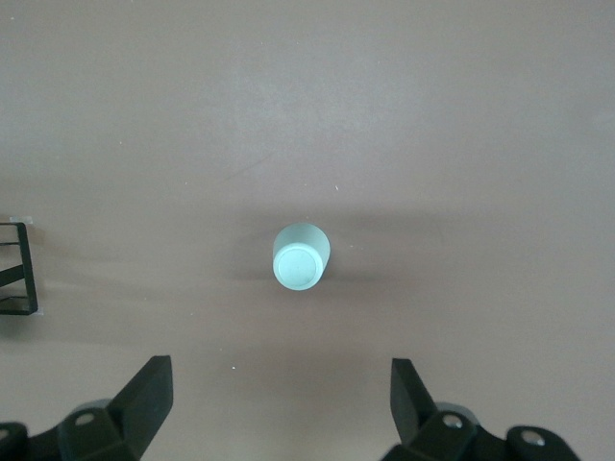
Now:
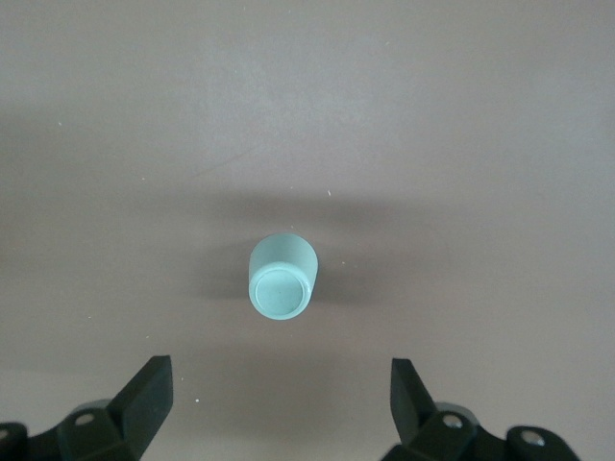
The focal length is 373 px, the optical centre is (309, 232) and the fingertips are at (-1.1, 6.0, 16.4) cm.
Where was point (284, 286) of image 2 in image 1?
[301, 262]
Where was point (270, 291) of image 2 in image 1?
[290, 266]
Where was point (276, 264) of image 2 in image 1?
[294, 244]
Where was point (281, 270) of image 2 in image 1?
[298, 249]
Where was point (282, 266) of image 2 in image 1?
[300, 246]
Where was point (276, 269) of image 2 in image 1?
[294, 248]
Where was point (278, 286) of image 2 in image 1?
[296, 262]
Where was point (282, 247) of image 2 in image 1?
[299, 233]
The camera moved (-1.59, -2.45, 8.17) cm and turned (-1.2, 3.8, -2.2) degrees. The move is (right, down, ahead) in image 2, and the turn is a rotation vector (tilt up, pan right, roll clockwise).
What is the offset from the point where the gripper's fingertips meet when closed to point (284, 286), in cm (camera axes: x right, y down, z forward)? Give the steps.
In image 1: (301, 262)
Lens distortion: small
With the camera's turn undone = (301, 262) rotated by (1.2, -3.8, 2.2) degrees = (275, 253)
Disparity in y = 253 - 286 = -33 px
Pixels from centre = 253 - 232 = 21 px
Depth = (focal length · move down - pixels from centre · move ahead) / disparity = (373 · (-2.45) - 21 · 8.17) / (-33) = (-913.85 - 171.57) / (-33) = -1085.42 / (-33) = 32.9 cm
Right of the camera ≈ -2.3 cm
Down from the camera ≈ 4.9 cm
Offset = (right, down, depth) - fingertips = (-2.3, 4.9, 32.9) - (-1.1, 6.0, 16.4) = (-1.2, -1.1, 16.5) cm
Between the fingers? no
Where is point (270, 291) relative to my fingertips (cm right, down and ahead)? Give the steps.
In image 1: (290, 266)
Lens distortion: small
With the camera's turn undone = (290, 266) rotated by (1.2, -3.8, 2.2) degrees = (264, 257)
Disparity in y = 257 - 291 = -34 px
Pixels from centre = 257 - 232 = 25 px
Depth = (focal length · move down - pixels from centre · move ahead) / disparity = (373 · (-2.45) - 25 · 8.17) / (-34) = (-913.85 - 204.25) / (-34) = -1118.1 / (-34) = 32.9 cm
Right of the camera = (x - centre x) · depth / focal length = (270 - 309) · 32.9 / 373 = -3.4 cm
Down from the camera = (y - centre y) · depth / focal length = (291 - 232) · 32.9 / 373 = 5.2 cm
Offset = (right, down, depth) - fingertips = (-3.4, 5.2, 32.9) - (-1.1, 6.0, 16.4) = (-2.3, -0.8, 16.5) cm
Between the fingers? no
